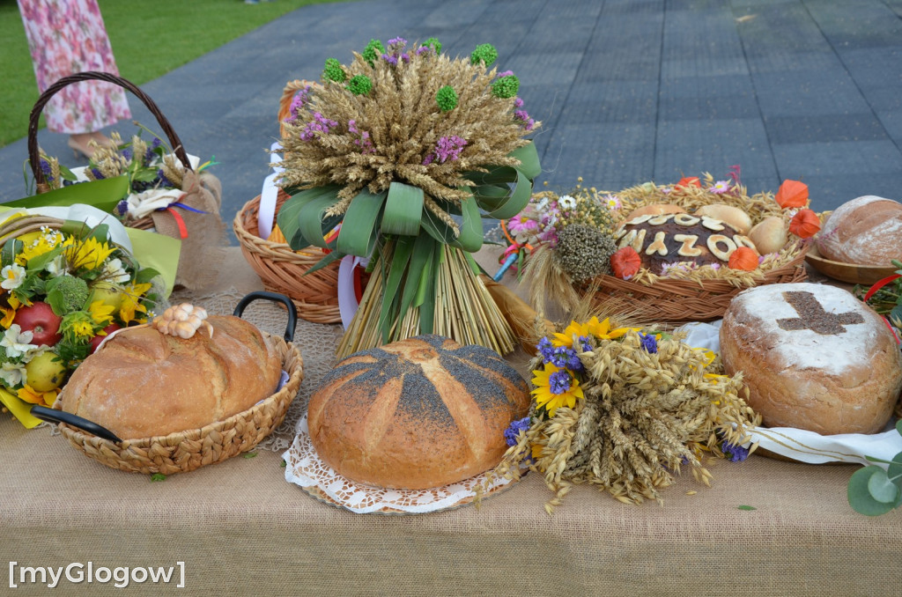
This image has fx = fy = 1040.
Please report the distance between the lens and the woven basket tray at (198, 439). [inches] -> 51.0 inches
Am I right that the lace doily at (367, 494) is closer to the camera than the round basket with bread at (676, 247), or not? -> yep
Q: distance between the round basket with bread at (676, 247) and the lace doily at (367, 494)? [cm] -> 63.4 centimetres
